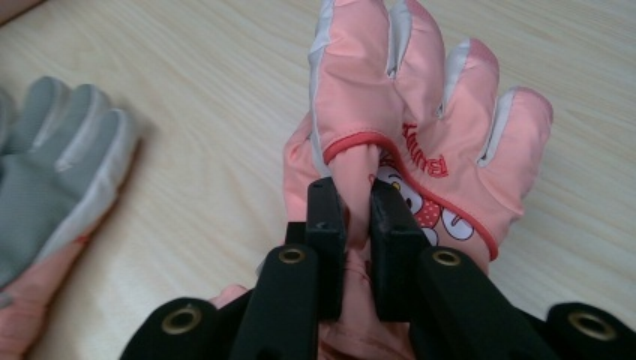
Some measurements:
Input: What's the depth of the surface at column 557, row 161 in this frame (cm)? Just the number.
Output: 19.2
Input: please estimate depth for the surface at column 272, row 261
Use cm. Just the number.
Output: 6.8
Input: Tell me the distance from the viewpoint to the surface at column 264, row 221. Use cm. Just the number.
Output: 19.6
Input: Say the depth of the surface at column 179, row 140. Use cm. Just the number.
Output: 22.9
Input: quick q: the surface at column 17, row 243 farther from cam than the surface at column 356, row 36?
Output: yep
